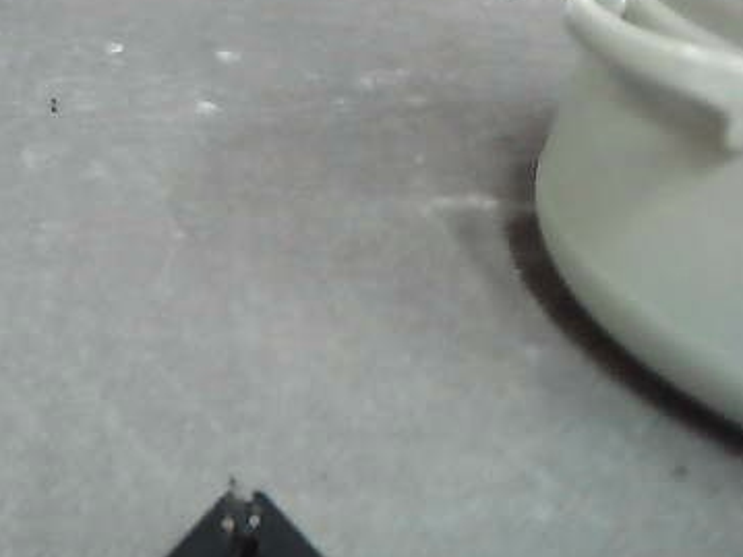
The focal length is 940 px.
In this wrist-cam shot, is the pot @ (712, 179) on the left or the right side of the fingers?
right
From the fingertips, how far forward (along the gripper axis) is the pot @ (712, 179)?
15.9 cm ahead.
